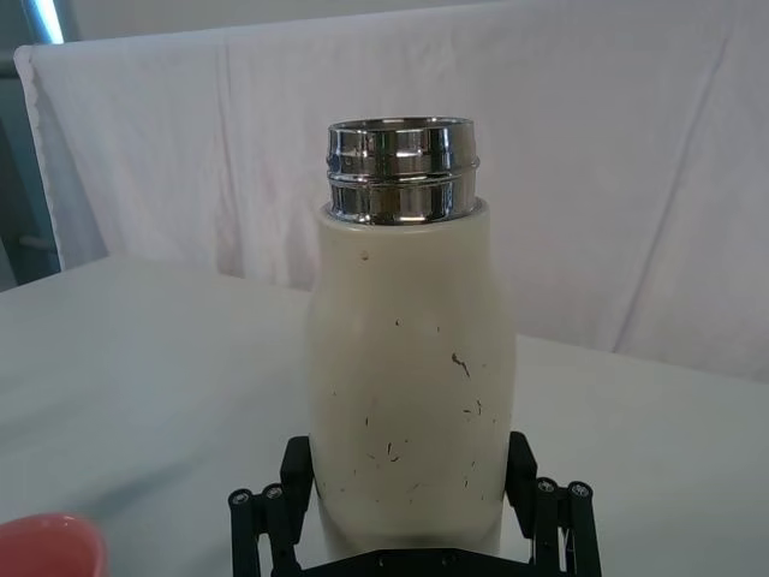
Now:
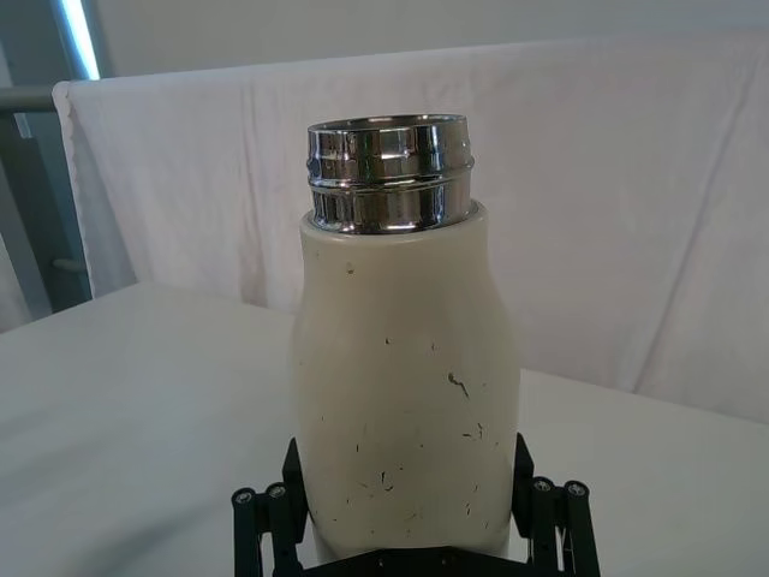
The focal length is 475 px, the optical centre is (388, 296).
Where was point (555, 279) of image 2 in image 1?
[536, 243]
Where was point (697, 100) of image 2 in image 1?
[676, 58]
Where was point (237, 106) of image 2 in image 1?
[212, 69]
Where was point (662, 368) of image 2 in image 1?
[639, 329]
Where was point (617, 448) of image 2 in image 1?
[596, 403]
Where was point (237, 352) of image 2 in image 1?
[215, 321]
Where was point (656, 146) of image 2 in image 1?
[635, 105]
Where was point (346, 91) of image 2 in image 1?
[325, 53]
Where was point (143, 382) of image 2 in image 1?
[117, 350]
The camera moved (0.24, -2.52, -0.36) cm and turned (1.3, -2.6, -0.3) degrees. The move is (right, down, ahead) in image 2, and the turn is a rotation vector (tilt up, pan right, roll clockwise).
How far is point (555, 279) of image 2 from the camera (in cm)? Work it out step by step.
Match in image 1: (536, 243)
Lens distortion: small
Corrected for the turn = (536, 243) rotated by (-1.3, 2.6, 0.3) degrees = (560, 254)
Disparity in y = 254 - 279 = -25 px
Pixels from centre = 254 - 296 = -42 px
Depth = (focal length · move down - pixels from centre · move ahead) / disparity = (475 · (-2.52) - (-42) · (-0.36)) / (-25) = (-1197 - 15.12) / (-25) = -1212.12 / (-25) = 48.5 cm
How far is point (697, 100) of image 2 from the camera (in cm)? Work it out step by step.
Match in image 1: (676, 58)
Lens distortion: small
Corrected for the turn = (676, 58) rotated by (-1.3, 2.6, 0.3) degrees = (704, 66)
Disparity in y = 66 - 100 = -34 px
Pixels from centre = 66 - 296 = -230 px
Depth = (focal length · move down - pixels from centre · move ahead) / disparity = (475 · (-2.52) - (-230) · (-0.36)) / (-34) = (-1197 - 82.8) / (-34) = -1279.8 / (-34) = 37.6 cm
